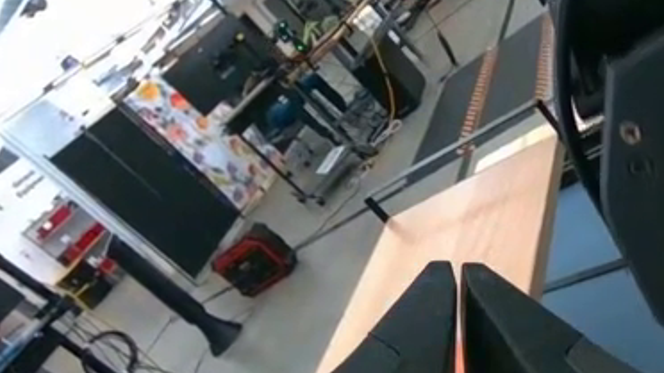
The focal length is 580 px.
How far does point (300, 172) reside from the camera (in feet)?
14.493

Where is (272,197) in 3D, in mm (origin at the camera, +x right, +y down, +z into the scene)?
(-469, 87, 4828)

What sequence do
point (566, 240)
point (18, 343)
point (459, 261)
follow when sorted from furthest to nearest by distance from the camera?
point (18, 343), point (566, 240), point (459, 261)

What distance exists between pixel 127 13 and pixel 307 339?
2.814m

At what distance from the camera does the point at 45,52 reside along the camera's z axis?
4181 mm

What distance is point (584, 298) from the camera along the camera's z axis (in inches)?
19.33

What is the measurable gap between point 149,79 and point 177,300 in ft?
5.671

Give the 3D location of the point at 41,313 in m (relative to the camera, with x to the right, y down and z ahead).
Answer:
(-1.419, 0.627, 3.045)

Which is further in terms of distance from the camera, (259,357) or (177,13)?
(177,13)

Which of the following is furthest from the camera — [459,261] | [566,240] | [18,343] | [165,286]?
[165,286]

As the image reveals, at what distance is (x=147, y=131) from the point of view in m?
4.347

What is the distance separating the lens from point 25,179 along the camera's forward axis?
414.6 centimetres

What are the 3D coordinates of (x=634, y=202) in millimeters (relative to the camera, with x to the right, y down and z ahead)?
(77, 4, 139)

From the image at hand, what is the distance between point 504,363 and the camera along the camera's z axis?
72mm

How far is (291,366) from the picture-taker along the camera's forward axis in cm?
275.0

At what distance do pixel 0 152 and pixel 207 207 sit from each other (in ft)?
4.478

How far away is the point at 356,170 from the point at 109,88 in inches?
72.82

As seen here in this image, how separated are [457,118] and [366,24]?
1.375 m

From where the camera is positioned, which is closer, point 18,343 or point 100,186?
point 18,343

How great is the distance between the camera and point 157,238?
4.148m

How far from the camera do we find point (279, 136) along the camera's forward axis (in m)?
4.087

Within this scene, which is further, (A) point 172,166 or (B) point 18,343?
(A) point 172,166

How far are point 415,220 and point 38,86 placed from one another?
4.214 meters
